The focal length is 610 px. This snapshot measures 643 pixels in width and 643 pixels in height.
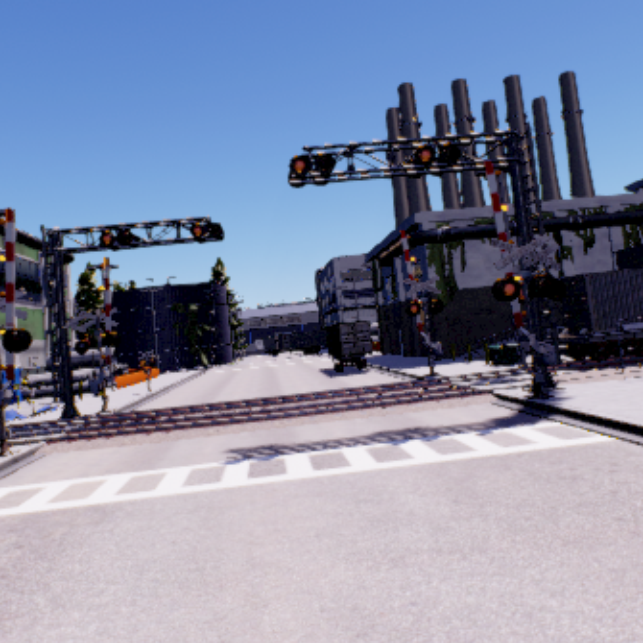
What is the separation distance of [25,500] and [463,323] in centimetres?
3586

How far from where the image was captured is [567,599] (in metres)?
6.28

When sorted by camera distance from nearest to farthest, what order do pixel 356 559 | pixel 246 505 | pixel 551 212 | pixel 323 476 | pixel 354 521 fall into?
pixel 356 559
pixel 354 521
pixel 246 505
pixel 323 476
pixel 551 212

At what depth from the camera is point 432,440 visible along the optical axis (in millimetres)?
15425

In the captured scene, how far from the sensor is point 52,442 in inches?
815

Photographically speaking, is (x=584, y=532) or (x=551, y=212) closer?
(x=584, y=532)

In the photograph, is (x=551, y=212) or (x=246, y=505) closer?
(x=246, y=505)

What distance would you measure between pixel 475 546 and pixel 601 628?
2399 millimetres

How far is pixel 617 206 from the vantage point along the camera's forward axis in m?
45.7

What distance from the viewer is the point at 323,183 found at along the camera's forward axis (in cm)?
2076

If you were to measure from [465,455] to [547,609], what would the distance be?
23.7ft

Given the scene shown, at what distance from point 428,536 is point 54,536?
20.5 feet

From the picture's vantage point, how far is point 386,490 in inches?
439

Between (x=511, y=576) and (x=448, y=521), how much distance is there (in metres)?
2.15

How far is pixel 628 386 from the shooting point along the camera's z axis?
19.6m

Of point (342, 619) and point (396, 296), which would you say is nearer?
point (342, 619)

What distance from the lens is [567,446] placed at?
13234 millimetres

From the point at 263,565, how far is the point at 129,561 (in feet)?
6.81

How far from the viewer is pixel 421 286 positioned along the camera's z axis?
31.3m

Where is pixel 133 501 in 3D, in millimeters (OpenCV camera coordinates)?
(-3713, 3541, 12213)

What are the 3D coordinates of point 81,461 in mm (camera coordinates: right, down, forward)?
(-6882, 3995, 17684)

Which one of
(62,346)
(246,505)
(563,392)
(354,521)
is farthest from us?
(62,346)

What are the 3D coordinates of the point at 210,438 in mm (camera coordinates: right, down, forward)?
(-3537, 3687, 19581)
